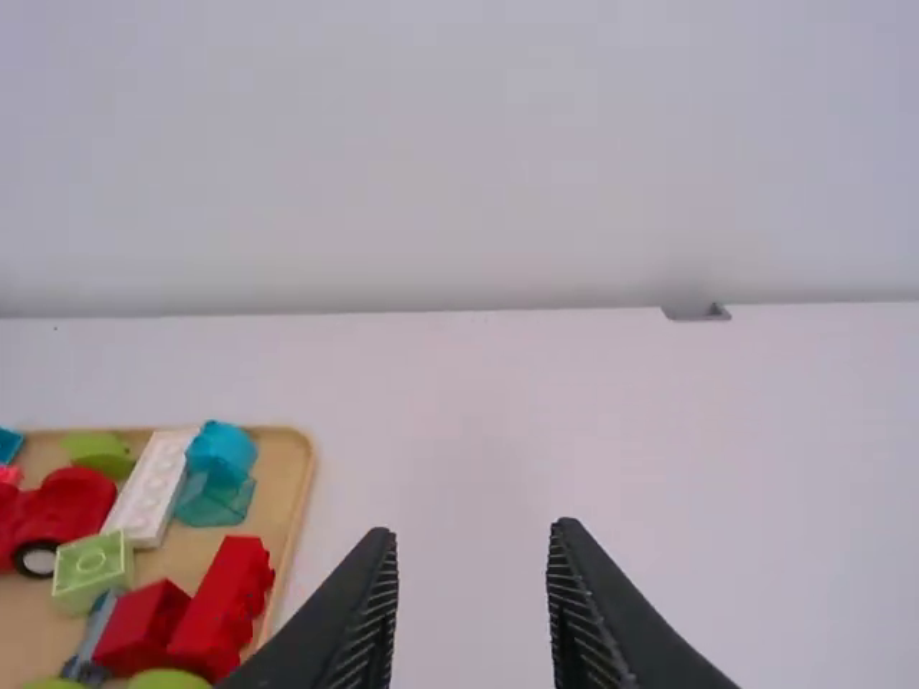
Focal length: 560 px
Q1. I'm trying to aim at the block at pixel <94, 566> — tell me the sideways and up/down shift. In centimetres, please. A rough figure will do.
A1. Roughly 20 cm left and 16 cm down.

Q2. if the hand moves 32 cm straight ahead, does it still fall short of the block at pixel <94, 566>
Write 1 for yes and 0 for no.
A2. 0

